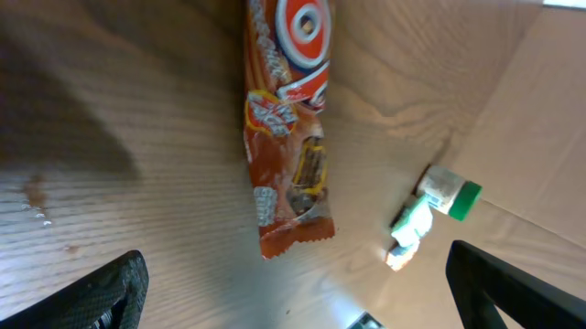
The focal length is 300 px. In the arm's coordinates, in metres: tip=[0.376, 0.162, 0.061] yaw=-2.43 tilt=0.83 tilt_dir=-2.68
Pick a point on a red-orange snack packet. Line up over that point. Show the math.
Red-orange snack packet: at (287, 33)
Spot straight below the gripper: (180, 179)
Gap right in the picture: about 0.041 m
Gap up in the picture: about 0.060 m
Picture right, in the arm's axes = (cos(yaw), sin(yaw)) = (cos(-2.43), sin(-2.43)) = (-0.757, -0.653)
Picture up, in the arm's axes = (-sin(yaw), cos(yaw)) = (0.653, -0.757)
Move = gap right * picture right + gap up * picture up = 0.041 * (-0.757, -0.653) + 0.060 * (0.653, -0.757) = (0.008, -0.072) m
Goal = tip + move = (0.376, 0.162) + (0.008, -0.072) = (0.384, 0.090) m
Length of the move = sqrt(0.008^2 + (-0.072)^2) = 0.072 m
Lined up to begin with (within 0.02 m)? 0.072 >= 0.02, so no
